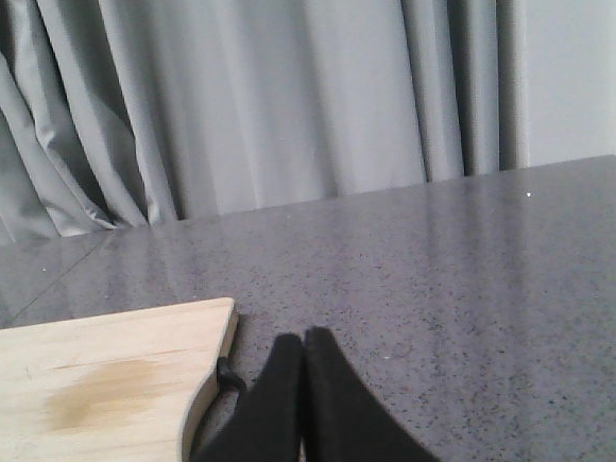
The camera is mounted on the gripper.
Question: What depth would a depth sensor at the camera report for the board near (x=100, y=399), in mm? Return JSON.
Answer: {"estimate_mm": 291}

Question: Find the depth of the spot at (x=432, y=284). (in mm) Return JSON.
Answer: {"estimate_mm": 403}

Question: Not the pixel distance, the real one: how far is the spot at (x=378, y=389) from the board near (x=100, y=399), in mm? Return JSON.
Answer: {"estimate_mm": 155}

Question: Find the distance between the spot at (x=3, y=403) and the camera. (in mm) Return JSON.
Answer: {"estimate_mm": 306}

